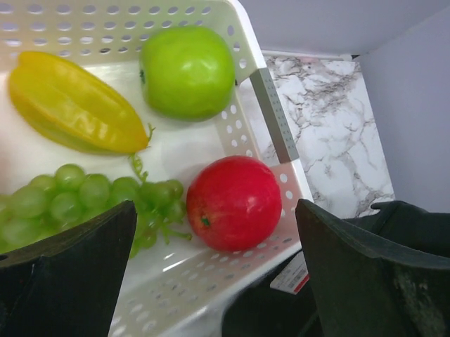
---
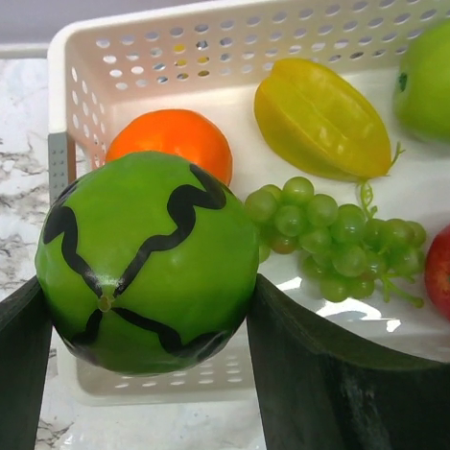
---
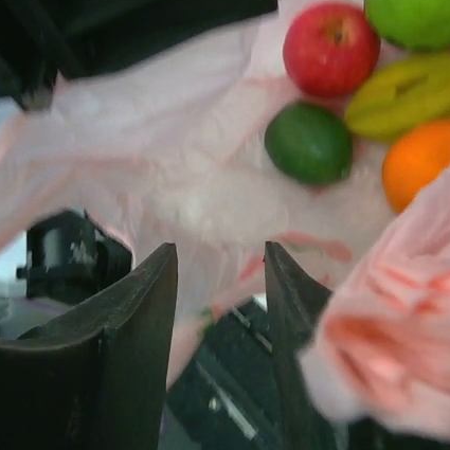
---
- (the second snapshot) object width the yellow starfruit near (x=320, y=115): 2.3 inches.
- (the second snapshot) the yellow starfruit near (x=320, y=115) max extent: 3.9 inches.
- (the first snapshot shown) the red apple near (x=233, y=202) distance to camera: 8.0 inches.
